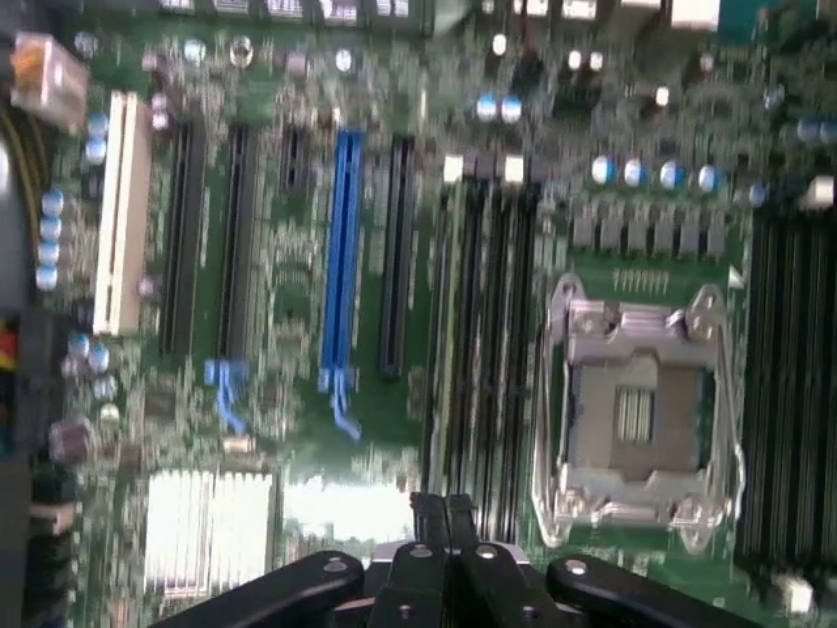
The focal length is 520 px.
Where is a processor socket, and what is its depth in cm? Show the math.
Position in the image: (637, 404)
Endpoints: (636, 524), (644, 304)
Size in the image = sqrt((644 - 636)^2 + (524 - 304)^2) = 220 px
Real size: about 8.4 cm
Depth = focal length * real size / size in the image = 520 * 8.4 / 220 = 19.9 cm
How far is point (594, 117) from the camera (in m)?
0.20
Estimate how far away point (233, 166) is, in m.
0.19
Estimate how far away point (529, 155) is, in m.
0.20
